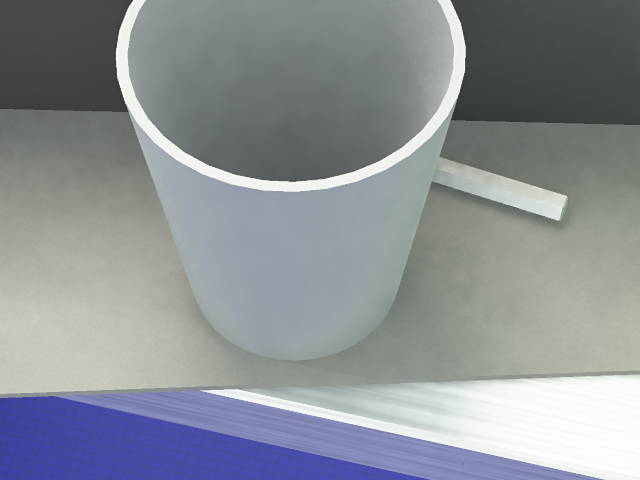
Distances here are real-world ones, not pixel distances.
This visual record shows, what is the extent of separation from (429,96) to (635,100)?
0.105 meters

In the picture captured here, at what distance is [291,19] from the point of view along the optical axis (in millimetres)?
546

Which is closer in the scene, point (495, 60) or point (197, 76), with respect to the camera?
point (197, 76)

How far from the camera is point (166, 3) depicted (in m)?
0.519

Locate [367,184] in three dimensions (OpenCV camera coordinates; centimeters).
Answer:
(1.2, -1.4, 47.9)

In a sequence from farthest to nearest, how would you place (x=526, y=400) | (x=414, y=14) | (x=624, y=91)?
(x=624, y=91)
(x=526, y=400)
(x=414, y=14)

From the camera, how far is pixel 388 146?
56.4 cm

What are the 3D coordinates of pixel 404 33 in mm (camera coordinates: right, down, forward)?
(23, -57, 530)

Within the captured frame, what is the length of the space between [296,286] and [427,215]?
0.087m

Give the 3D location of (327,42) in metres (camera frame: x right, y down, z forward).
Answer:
(0.002, -0.057, 0.551)

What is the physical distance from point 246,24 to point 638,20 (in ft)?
0.395

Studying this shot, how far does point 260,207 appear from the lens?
0.482 metres

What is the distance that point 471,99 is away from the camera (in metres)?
0.608

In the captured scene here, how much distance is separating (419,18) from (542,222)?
10.1cm

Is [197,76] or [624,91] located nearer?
[197,76]

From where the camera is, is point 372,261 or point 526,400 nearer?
point 372,261

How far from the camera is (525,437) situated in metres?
0.554

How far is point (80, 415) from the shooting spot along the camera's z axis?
1542 mm

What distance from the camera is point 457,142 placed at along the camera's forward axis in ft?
2.009

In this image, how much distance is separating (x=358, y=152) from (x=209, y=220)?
9.1 cm

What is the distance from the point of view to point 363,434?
0.563 meters

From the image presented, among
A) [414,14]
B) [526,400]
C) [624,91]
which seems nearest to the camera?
[414,14]
